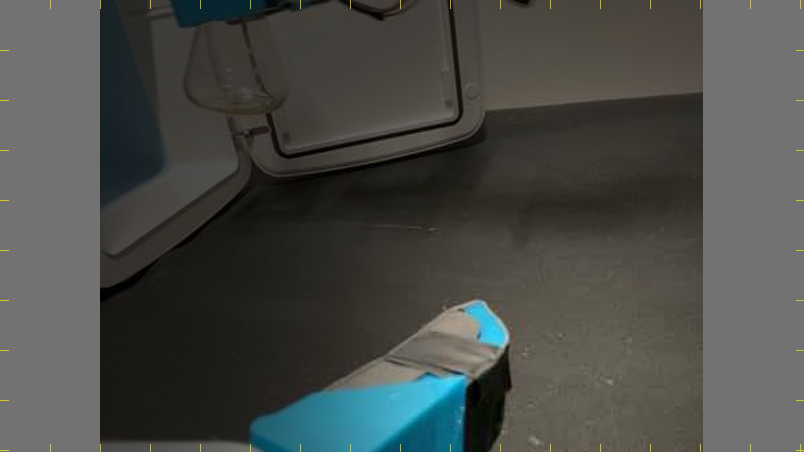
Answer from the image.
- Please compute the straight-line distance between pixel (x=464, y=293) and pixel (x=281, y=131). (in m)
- 0.341m
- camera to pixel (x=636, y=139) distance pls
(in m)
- 0.618m
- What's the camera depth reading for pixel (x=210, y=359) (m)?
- 0.367m
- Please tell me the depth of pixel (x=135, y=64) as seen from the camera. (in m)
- 0.625m
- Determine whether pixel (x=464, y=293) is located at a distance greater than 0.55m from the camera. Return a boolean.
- false
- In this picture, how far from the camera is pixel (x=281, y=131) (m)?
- 0.650m
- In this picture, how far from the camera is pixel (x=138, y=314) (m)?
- 0.432m
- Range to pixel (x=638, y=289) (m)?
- 0.368m
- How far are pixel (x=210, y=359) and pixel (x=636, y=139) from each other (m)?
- 0.467m
